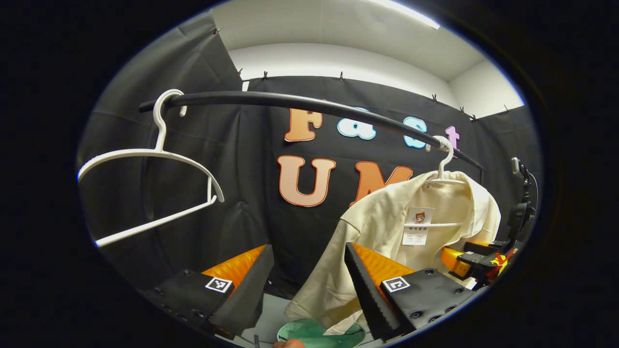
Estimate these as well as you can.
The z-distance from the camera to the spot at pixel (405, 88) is 90.5 cm.
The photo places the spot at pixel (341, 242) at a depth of 27.7 cm.
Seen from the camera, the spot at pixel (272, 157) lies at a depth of 95.1 cm.
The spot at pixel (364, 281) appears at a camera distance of 7.1 cm.
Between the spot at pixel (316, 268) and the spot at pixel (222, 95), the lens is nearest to the spot at pixel (222, 95).
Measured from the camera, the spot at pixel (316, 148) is 90.8 cm away.
